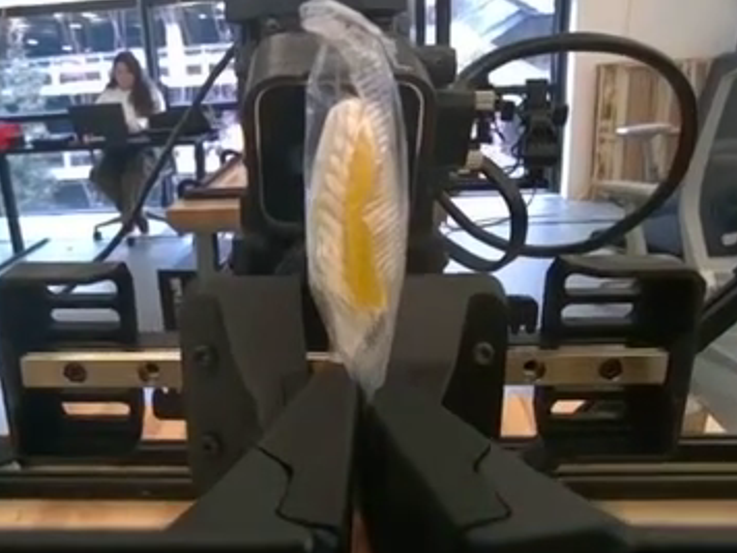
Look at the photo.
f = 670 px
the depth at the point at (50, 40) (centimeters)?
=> 422.6 cm
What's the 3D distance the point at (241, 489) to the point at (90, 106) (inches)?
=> 150.4 in
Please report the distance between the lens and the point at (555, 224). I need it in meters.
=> 4.059 m
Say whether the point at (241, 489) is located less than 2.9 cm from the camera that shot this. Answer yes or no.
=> no
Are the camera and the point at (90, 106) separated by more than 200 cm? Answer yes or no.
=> yes
